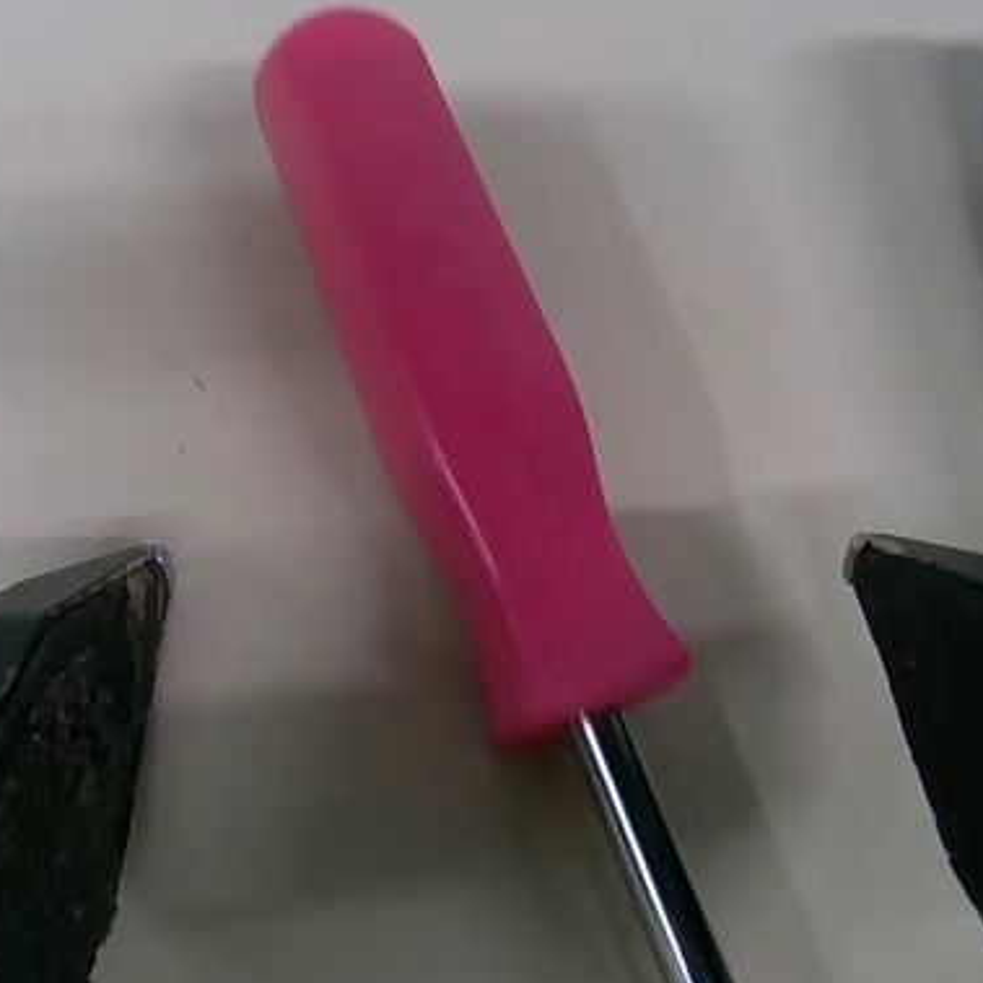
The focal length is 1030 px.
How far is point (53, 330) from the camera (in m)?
0.12
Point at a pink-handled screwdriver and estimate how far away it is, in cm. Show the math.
Location: (460, 447)
Edges: (455, 591), (611, 529)
Apparent size = √((611 - 455)² + (591 - 529)²) = 168 px
Actual size ≈ 1.6 cm
Distance from the camera = focal length × actual size / apparent size = 1030 × 1.6 / 168 = 9.8 cm
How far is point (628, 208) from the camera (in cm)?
13.8
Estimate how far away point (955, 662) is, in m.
0.08
